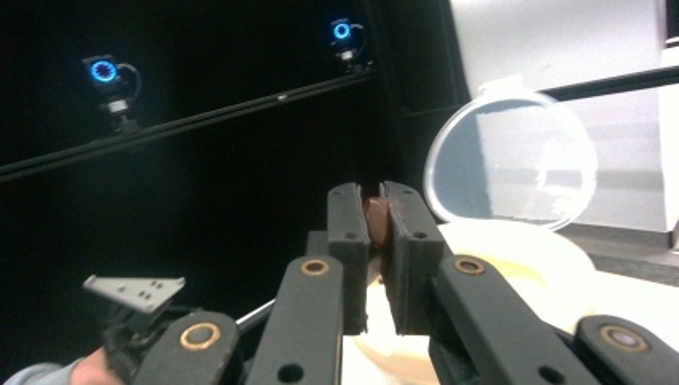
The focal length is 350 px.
- the lid at (510,169)_width: 6.4 inches.
